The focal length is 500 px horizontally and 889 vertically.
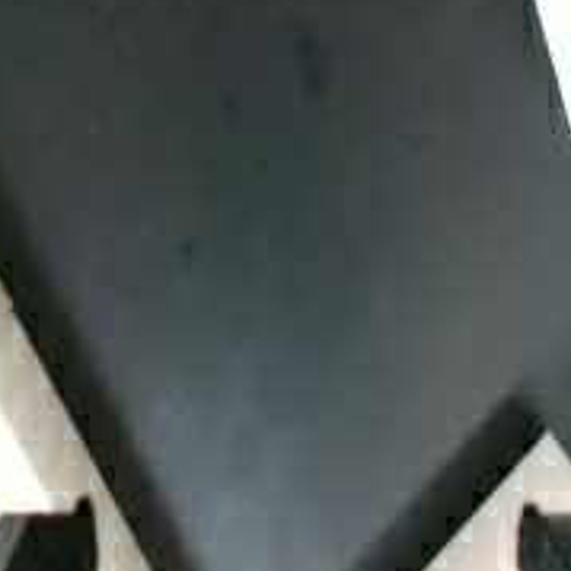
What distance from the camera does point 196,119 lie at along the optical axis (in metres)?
0.181

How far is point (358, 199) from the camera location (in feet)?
0.624

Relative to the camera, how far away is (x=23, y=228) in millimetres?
184

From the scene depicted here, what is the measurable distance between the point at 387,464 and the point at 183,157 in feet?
0.353

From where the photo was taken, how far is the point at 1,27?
0.566ft

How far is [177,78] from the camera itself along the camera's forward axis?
17.9 centimetres

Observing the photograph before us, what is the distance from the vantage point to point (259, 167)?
0.186 meters

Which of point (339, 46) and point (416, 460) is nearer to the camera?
point (339, 46)

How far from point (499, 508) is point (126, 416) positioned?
154 millimetres

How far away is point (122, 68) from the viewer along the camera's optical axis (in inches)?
6.97

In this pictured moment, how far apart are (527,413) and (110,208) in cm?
17.2

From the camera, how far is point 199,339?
19.5 cm

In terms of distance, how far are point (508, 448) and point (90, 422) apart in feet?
0.557

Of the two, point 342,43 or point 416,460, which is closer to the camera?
point 342,43

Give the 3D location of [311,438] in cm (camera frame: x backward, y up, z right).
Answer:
(-20.5, -3.5, 1.0)

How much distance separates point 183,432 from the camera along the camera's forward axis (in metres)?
0.201

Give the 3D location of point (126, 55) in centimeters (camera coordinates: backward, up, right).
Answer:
(-17.6, 4.6, -5.6)

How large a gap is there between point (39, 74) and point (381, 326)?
0.136 meters

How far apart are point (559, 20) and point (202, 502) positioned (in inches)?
6.63

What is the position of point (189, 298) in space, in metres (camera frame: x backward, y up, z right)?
(-0.192, -0.003, -0.037)
